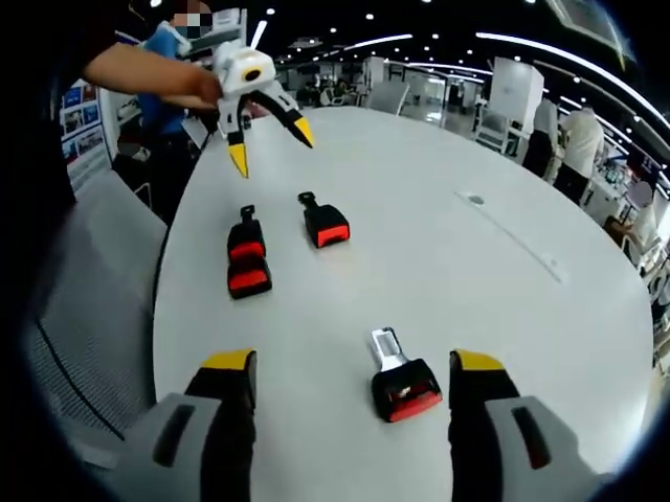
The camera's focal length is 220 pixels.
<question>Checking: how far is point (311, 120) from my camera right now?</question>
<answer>Its depth is about 101.7 centimeters.</answer>
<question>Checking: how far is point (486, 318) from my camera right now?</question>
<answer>I'd say 21.3 centimeters.</answer>
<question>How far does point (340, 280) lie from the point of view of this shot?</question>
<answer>Roughly 26.0 centimeters from the viewpoint.</answer>
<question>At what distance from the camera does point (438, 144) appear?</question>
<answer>70.8 centimeters or so.</answer>
